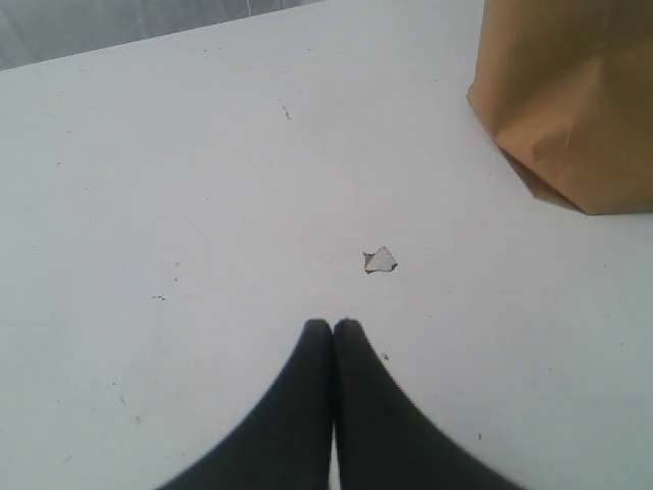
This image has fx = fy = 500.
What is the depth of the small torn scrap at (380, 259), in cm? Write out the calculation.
Physical span ≈ 1.9 cm
Opposite edges: (365, 261), (394, 258)
Span in the image = √((394 - 365)² + (261 - 258)²) = 29 px
Depth = focal length · physical span / span in the image = 500 · 1.9 / 29 = 32.8 cm
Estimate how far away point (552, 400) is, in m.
0.242
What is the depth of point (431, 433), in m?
0.072
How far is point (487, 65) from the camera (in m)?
0.327
